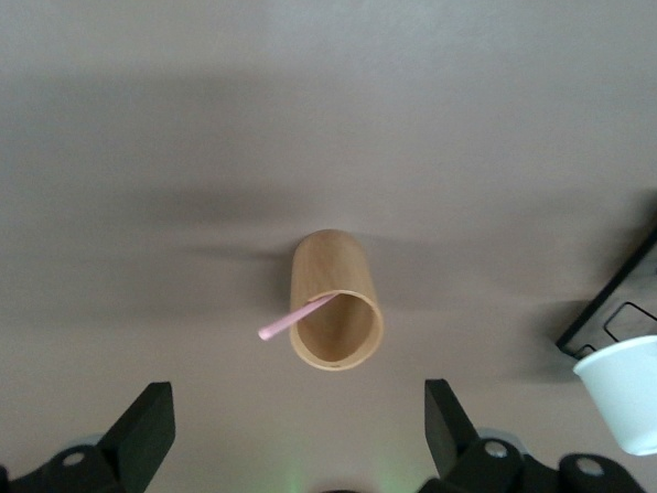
1. Is the white cup at (635, 394) still farther away than 10 centimetres along the line the tool tip is pointing? Answer yes or no. Don't guess: give n/a if it isn't shown.
yes
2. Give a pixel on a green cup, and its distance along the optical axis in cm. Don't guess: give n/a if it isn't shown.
n/a
3. How far sideways must you move the gripper to be aligned with the pale-pink chopstick at (293, 320), in cm? Don't guess: give n/a if it isn't shown.
left: 1.5 centimetres
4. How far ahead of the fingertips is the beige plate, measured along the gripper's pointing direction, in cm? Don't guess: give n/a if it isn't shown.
n/a
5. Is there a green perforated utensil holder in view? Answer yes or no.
no
6. is there a brown cup here
Answer yes or no.
yes
